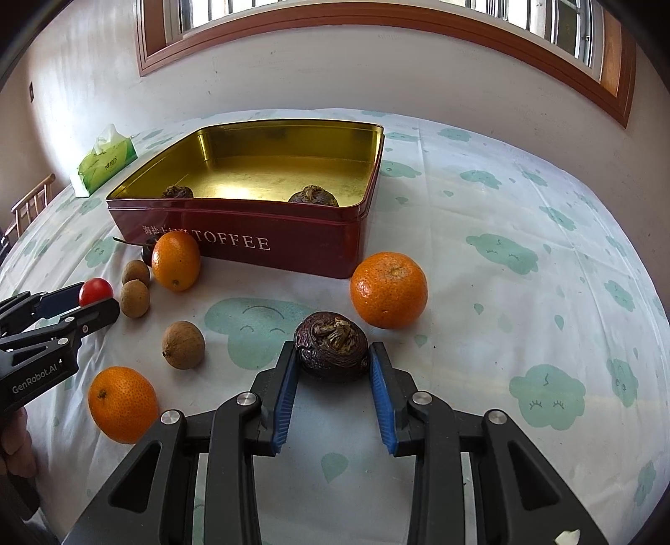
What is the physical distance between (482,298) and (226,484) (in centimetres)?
16.8

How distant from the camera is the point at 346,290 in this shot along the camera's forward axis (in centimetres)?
15.7

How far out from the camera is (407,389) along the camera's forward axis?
83 mm

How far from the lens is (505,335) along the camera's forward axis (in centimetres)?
13.3

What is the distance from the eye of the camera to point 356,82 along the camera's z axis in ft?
1.567

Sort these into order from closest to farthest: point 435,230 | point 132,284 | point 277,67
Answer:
point 132,284
point 435,230
point 277,67

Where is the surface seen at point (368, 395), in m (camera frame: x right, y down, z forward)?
(0.017, 0.053, 0.115)

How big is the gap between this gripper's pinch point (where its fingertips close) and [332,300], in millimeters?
36

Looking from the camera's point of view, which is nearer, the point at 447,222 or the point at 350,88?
the point at 447,222

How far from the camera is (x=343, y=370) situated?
0.105 meters

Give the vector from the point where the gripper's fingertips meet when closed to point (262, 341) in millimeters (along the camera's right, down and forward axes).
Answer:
(-39, -6, 4)

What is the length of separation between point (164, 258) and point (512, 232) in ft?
0.939

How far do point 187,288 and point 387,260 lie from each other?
13.1 centimetres

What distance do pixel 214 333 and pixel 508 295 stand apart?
195mm

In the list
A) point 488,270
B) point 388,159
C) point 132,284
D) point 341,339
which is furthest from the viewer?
point 388,159

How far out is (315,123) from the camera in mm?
243

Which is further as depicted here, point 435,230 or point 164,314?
point 435,230

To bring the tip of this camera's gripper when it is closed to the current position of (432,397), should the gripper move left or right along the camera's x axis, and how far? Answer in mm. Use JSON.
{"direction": "right", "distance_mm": 32}

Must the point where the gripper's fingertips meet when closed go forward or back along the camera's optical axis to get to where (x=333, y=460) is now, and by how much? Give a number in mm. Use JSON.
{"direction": "back", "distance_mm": 34}

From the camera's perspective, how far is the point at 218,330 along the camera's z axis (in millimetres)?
137

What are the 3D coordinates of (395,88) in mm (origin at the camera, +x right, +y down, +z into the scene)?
(147, -462, 464)

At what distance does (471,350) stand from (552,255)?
6.21 inches

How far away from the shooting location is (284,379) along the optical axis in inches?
3.49

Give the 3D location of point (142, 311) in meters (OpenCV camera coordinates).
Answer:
(-0.126, 0.018, 0.135)

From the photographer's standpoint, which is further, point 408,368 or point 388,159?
point 388,159

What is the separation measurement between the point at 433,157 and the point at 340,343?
0.304 meters

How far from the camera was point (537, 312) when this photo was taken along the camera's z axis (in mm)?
142
